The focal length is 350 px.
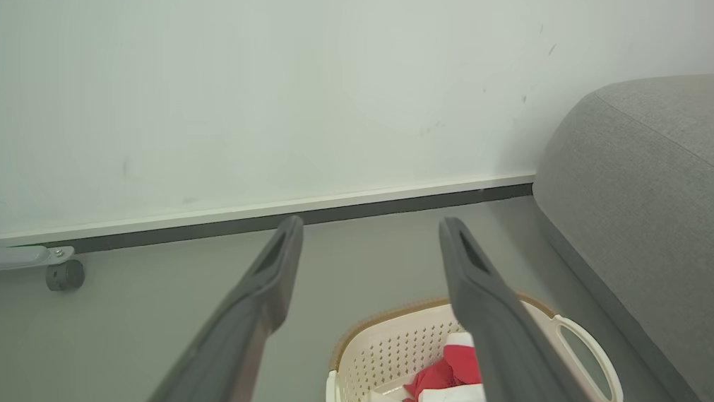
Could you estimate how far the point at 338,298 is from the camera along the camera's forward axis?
0.620 metres

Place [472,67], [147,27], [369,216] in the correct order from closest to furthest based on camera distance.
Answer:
[147,27]
[472,67]
[369,216]

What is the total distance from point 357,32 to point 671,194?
49.1cm

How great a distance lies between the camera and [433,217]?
77.2cm

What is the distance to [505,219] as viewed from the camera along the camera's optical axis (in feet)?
2.491

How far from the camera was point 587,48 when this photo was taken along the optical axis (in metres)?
0.629

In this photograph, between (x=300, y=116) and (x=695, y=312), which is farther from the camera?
(x=300, y=116)

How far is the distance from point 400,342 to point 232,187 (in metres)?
0.441

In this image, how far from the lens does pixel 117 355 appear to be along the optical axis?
21.25 inches

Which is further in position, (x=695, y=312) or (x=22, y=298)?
(x=22, y=298)

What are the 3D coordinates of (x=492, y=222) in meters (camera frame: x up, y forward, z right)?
(-0.048, 0.755, 0.304)

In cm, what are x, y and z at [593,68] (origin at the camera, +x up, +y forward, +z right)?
(26.1, 65.5, 46.4)

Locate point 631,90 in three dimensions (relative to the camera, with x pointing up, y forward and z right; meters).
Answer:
(0.169, 0.500, 0.415)

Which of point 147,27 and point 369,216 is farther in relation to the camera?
point 369,216

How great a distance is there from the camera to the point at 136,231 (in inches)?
27.16

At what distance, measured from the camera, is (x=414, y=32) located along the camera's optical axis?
57.0 cm

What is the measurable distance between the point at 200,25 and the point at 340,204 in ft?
1.304

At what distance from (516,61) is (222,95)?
1.711ft

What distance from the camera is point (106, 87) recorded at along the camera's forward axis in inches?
21.41

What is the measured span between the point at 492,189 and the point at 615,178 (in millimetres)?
326

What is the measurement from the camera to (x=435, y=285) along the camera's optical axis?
636 mm

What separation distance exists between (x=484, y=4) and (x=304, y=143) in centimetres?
38.4

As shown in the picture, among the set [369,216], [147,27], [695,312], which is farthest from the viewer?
[369,216]
